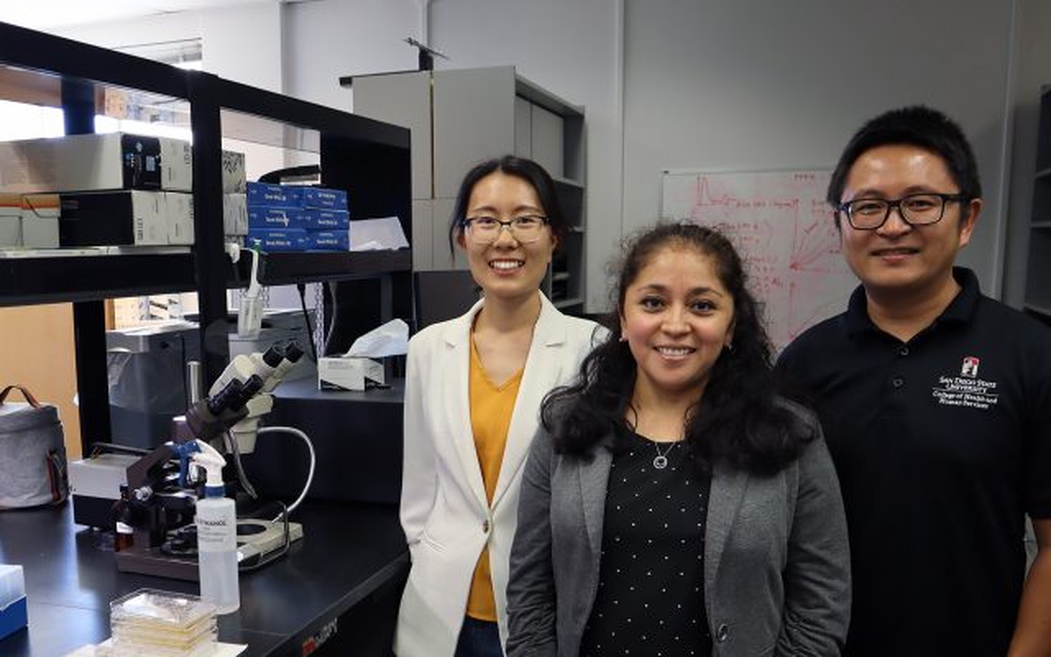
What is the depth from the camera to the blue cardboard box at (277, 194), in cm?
169.8
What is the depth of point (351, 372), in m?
1.819
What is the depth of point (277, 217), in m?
1.694
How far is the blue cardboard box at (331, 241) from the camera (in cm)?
188.3
